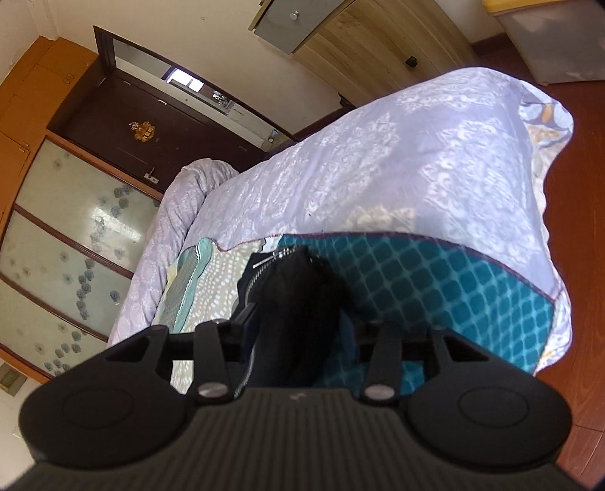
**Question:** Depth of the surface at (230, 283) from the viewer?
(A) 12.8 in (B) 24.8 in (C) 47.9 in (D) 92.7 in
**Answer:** A

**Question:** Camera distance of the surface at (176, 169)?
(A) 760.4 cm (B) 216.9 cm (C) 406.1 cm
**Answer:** B

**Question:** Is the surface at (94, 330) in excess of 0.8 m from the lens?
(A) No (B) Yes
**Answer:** B

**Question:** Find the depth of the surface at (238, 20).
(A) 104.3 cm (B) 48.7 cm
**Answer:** A

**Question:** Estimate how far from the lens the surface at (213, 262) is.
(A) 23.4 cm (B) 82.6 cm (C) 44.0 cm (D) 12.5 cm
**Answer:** C

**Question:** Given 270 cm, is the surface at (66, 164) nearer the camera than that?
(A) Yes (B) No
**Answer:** A

